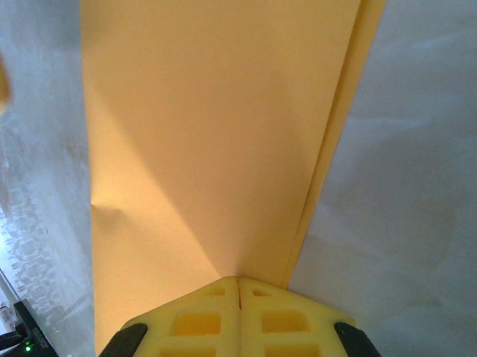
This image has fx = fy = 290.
<question>whats the distance to the thin orange-yellow paper sheet at (209, 94) from the gripper fingers</question>
<answer>0.061 m.</answer>
